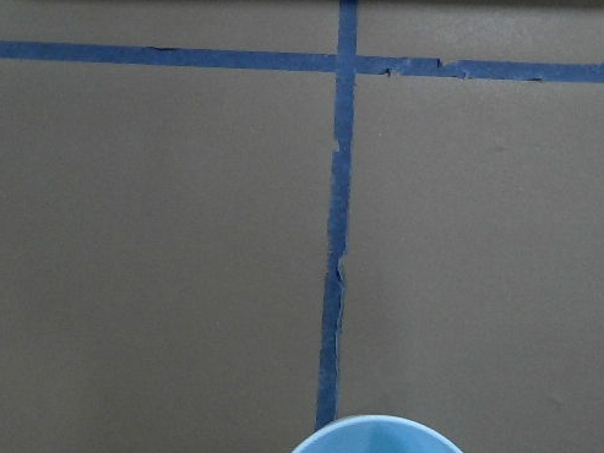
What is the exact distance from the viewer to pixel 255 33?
30.0 cm

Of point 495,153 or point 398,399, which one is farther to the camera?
point 495,153

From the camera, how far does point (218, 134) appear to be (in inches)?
11.44

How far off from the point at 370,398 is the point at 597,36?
0.218m

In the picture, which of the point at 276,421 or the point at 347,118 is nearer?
the point at 276,421

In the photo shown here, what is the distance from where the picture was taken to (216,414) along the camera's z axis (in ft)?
0.865

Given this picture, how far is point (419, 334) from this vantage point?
0.874 feet

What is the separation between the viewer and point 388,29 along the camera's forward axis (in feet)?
0.975

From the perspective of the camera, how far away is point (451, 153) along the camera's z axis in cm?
28.3

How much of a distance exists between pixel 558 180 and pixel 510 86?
54 mm

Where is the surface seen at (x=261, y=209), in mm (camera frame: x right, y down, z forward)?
(-20, -8, 282)

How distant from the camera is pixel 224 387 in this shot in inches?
10.47

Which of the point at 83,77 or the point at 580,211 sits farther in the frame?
the point at 83,77

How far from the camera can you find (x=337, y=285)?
0.895ft

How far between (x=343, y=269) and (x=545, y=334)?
10.1 cm

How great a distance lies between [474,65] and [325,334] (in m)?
0.157

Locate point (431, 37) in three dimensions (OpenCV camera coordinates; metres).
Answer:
(0.067, -0.098, 0.295)

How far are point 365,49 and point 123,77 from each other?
12.6 centimetres

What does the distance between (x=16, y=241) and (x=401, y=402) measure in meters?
0.203

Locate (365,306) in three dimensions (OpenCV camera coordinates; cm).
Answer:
(3.1, 3.9, 27.0)

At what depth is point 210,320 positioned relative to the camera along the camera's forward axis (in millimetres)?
272
